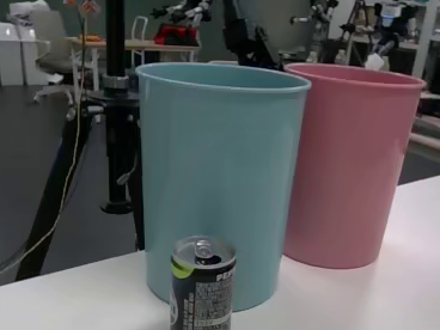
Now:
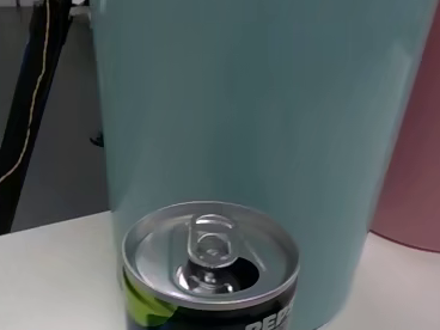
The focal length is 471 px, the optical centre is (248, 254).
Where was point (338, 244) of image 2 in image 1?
[262, 257]
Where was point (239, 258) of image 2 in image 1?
[213, 255]
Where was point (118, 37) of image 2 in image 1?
[160, 171]
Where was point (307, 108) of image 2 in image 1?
[239, 197]
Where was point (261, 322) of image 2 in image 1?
[222, 274]
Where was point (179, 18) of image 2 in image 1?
[186, 166]
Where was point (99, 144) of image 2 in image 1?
[108, 211]
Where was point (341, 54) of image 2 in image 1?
[251, 176]
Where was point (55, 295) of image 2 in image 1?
[115, 295]
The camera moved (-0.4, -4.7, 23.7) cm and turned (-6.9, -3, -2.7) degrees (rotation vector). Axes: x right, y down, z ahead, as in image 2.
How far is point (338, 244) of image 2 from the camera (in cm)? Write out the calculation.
In image 1: (262, 257)
Lens distortion: small
Without the rotation = (262, 257) rotated by (6.9, 3, 2.7) degrees = (288, 201)
Shift in x = 288 - 338 = -50 px
Pixels from centre = 288 - 248 = 40 px
Depth = (focal length * move right - pixels from centre * move ahead) / shift = (471 * (-0.4) - 40 * 23.7) / (-50) = (-188.4 - 948) / (-50) = -1136.4 / (-50) = 22.7 cm
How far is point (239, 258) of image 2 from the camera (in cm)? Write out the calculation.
In image 1: (213, 255)
Lens distortion: small
Without the rotation = (213, 255) rotated by (6.9, 3, 2.7) degrees = (239, 197)
Shift in y = 197 - 258 = -61 px
Pixels from centre = 197 - 254 = -57 px
Depth = (focal length * move down - pixels from centre * move ahead) / shift = (471 * (-4.7) - (-57) * 23.7) / (-61) = (-2213.7 - (-1350.9)) / (-61) = -862.8 / (-61) = 14.1 cm
